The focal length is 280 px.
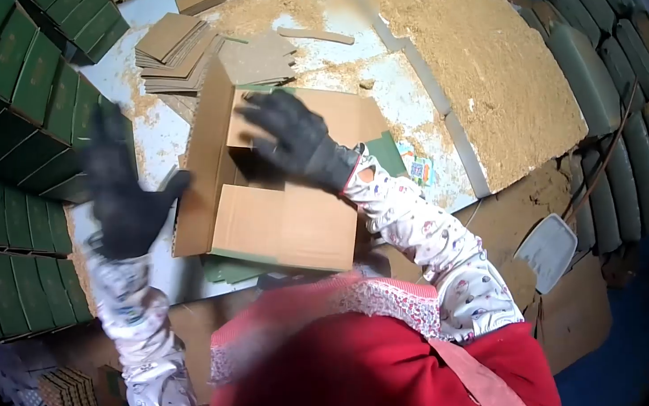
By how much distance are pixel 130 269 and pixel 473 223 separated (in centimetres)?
173.2

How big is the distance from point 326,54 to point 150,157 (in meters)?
0.574

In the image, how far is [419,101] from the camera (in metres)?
0.701

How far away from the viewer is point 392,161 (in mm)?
571

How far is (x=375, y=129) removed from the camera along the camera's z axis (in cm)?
56.6

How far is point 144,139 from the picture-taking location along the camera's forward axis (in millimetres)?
630

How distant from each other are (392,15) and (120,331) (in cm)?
93.6

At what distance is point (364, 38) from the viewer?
718 mm

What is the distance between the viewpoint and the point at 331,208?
1.174 feet

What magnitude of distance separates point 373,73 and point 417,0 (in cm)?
35.9

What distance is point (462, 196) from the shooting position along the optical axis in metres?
0.668

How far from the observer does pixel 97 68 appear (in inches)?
25.39

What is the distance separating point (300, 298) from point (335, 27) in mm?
771

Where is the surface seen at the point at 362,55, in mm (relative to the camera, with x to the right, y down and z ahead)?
(123, -422, 707)

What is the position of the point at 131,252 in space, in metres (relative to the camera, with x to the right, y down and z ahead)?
(-0.164, 0.046, 0.190)

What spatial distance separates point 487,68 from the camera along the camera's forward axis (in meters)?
0.668

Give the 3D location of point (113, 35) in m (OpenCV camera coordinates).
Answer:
(-0.750, -0.605, 0.630)
